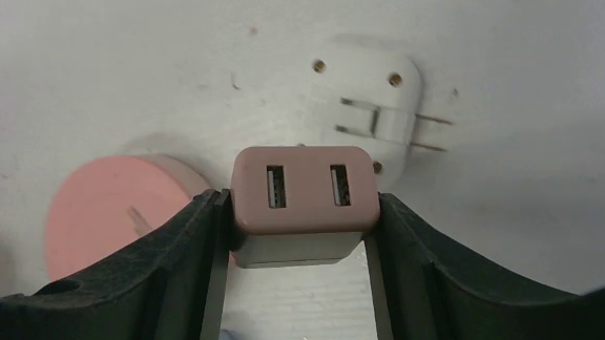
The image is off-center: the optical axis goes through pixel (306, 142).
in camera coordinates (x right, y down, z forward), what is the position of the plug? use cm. [0.0, 1.2, 12.4]
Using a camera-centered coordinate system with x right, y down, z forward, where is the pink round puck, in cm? [-9.3, 2.7, 23.0]
